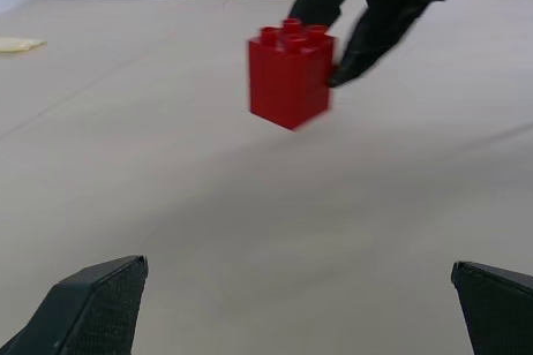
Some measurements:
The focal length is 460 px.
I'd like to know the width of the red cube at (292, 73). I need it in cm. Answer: About 4.5 cm, judging by the image.
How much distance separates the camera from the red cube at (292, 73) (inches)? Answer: Around 9.3 in.
